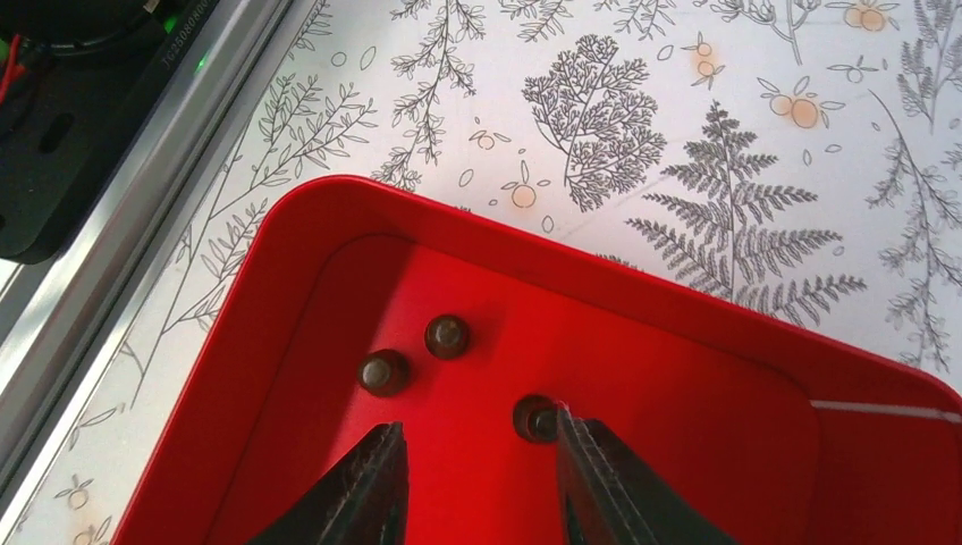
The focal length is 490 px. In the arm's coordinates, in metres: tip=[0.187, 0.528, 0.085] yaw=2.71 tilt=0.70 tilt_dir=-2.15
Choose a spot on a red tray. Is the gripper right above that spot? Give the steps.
Red tray: pixel (796, 434)
Spot straight below the gripper: (472, 428)
Error right in the image ≈ 0.113 m
Error up in the image ≈ -0.003 m
Image right, in the arm's axes = (cos(yaw), sin(yaw)) = (cos(2.71), sin(2.71)) = (-0.908, 0.418)
Image up, in the arm's axes = (-sin(yaw), cos(yaw)) = (-0.418, -0.908)
Move = error right × image right + error up × image up = 0.113 × (-0.908, 0.418) + (-0.003) × (-0.418, -0.908) = (-0.101, 0.050) m
Target = tip + move = (0.187, 0.528) + (-0.101, 0.050) = (0.086, 0.578) m
Length of the move = √((-0.101)² + 0.050²) = 0.113 m
Lined up (within 0.02 m)? 0.113 ≥ 0.02, so no
